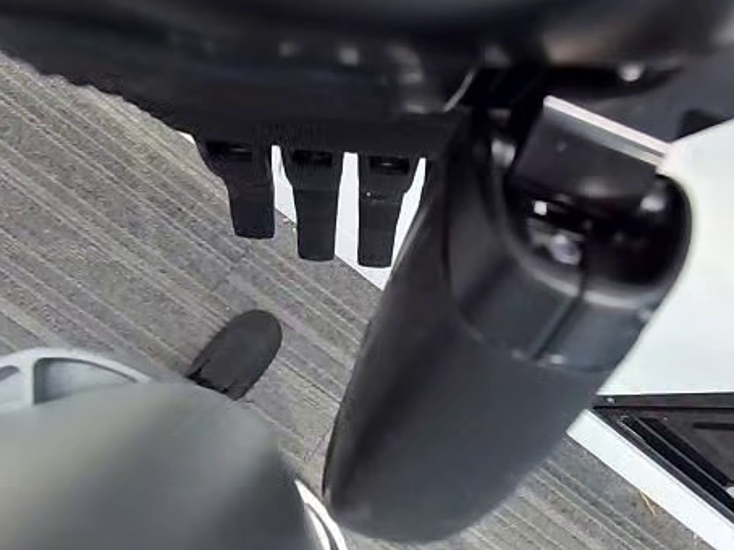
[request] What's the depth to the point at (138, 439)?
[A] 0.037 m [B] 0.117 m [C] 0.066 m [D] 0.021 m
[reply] [B]
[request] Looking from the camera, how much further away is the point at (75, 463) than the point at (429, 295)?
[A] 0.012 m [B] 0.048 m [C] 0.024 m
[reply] [B]
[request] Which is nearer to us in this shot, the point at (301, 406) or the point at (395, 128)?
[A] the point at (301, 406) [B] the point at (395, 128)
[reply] [B]
